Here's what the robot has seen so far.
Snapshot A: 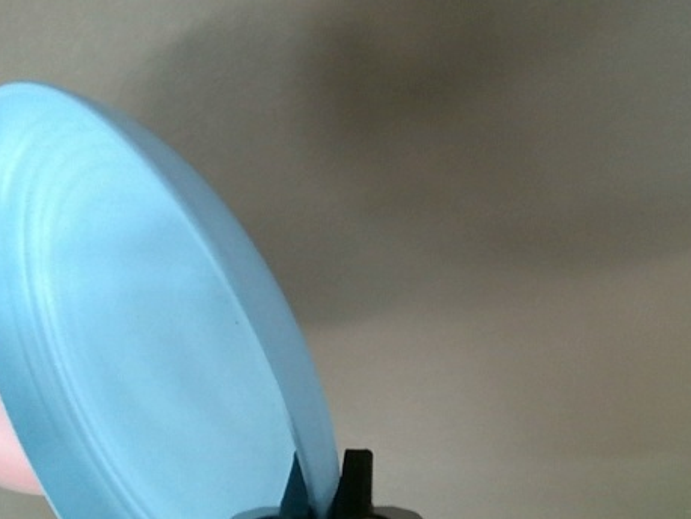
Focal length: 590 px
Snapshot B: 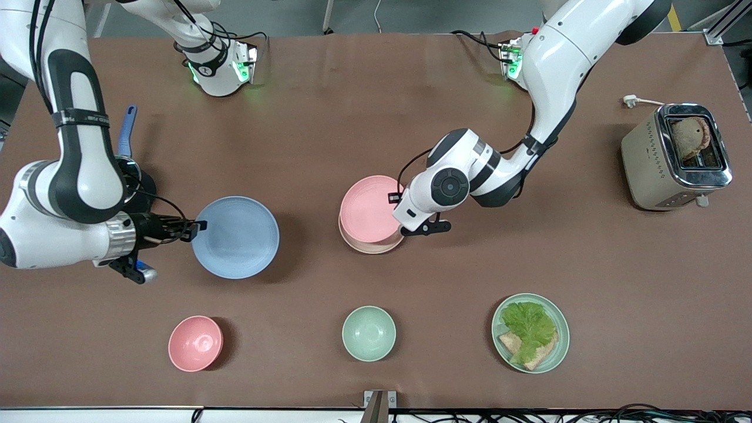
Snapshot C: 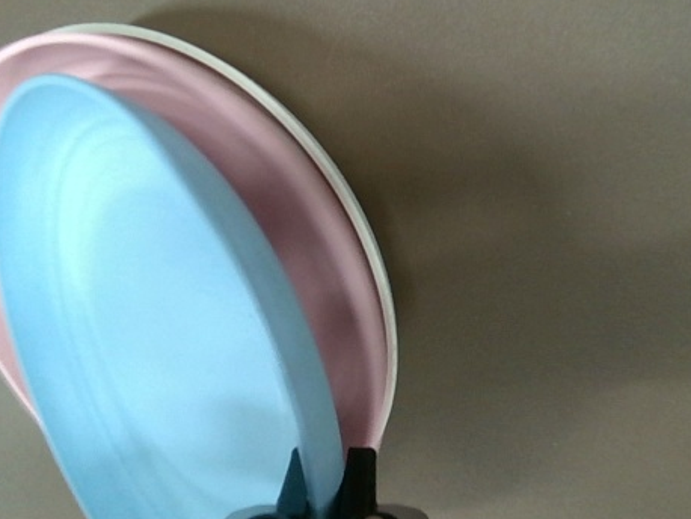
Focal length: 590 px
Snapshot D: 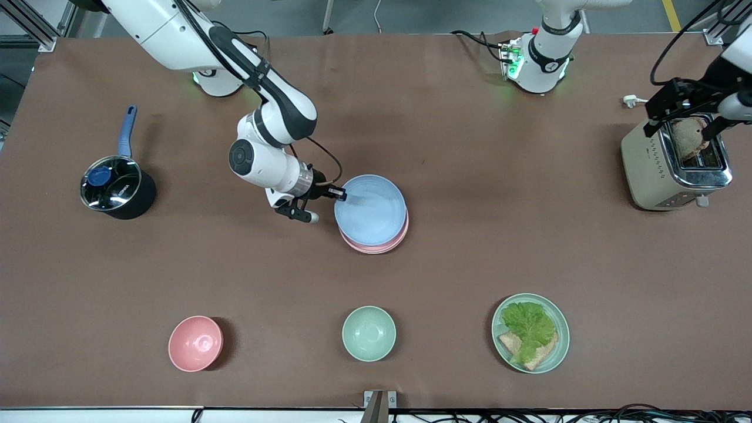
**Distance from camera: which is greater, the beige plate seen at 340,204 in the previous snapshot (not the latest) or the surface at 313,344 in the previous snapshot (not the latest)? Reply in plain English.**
Comparing the surface at 313,344 in the previous snapshot (not the latest) and the beige plate seen at 340,204 in the previous snapshot (not the latest), the more distant object is the beige plate seen at 340,204 in the previous snapshot (not the latest).

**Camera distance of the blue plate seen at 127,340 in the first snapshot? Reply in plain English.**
The photo places the blue plate seen at 127,340 in the first snapshot at a depth of 9.2 inches.

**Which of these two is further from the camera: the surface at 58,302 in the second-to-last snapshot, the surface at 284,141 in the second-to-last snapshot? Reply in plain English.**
Out of the surface at 58,302 in the second-to-last snapshot and the surface at 284,141 in the second-to-last snapshot, the one further from the camera is the surface at 58,302 in the second-to-last snapshot.

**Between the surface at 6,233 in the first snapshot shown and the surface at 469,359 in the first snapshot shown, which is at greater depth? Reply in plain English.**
Ranking the surface at 6,233 in the first snapshot shown and the surface at 469,359 in the first snapshot shown by depth, the farther comes out as the surface at 469,359 in the first snapshot shown.

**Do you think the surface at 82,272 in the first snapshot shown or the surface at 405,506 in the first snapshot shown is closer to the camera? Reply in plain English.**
Weighing the surface at 82,272 in the first snapshot shown against the surface at 405,506 in the first snapshot shown for camera distance, the nearer is the surface at 82,272 in the first snapshot shown.

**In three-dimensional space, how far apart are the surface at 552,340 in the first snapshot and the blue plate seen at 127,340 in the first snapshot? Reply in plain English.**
Measured point to point, the surface at 552,340 in the first snapshot and the blue plate seen at 127,340 in the first snapshot are 10.0 inches apart.

